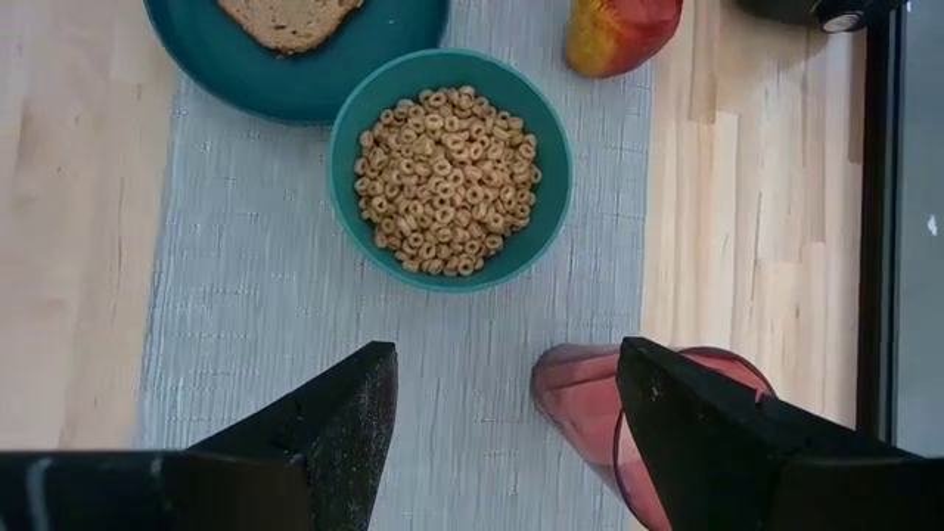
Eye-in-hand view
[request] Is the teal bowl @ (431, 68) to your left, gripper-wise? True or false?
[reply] True
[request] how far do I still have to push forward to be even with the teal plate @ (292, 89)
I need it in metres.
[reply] 0.261 metres
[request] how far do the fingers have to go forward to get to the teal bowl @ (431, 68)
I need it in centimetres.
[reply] 23.5 centimetres
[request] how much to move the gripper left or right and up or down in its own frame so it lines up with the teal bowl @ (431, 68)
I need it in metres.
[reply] Left by 0.033 metres, then up by 0.068 metres
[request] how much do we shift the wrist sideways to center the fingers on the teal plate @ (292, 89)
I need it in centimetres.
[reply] Left by 13.2 centimetres
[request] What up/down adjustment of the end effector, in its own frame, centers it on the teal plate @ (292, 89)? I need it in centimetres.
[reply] Up by 5.6 centimetres
